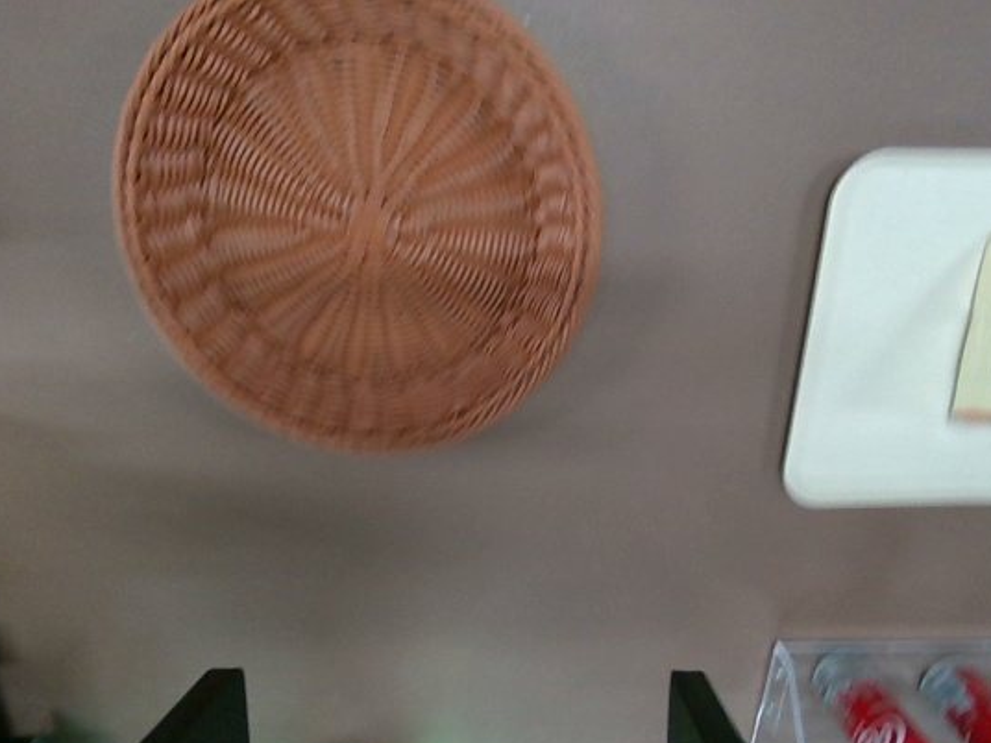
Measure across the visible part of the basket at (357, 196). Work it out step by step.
Real size: about 28.7 cm
Opposite edges: (119, 224), (599, 224)
Apparent size = 599 - 119 = 480 px
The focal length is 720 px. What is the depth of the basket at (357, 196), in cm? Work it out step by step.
Distance from the camera = focal length * real size / apparent size = 720 * 28.7 / 480 = 43.0 cm
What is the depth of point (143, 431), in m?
0.539
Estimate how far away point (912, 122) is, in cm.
47.3
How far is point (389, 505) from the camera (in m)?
0.576
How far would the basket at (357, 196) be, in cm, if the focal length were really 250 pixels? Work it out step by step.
Distance from the camera = focal length * real size / apparent size = 250 * 28.7 / 480 = 14.9 cm
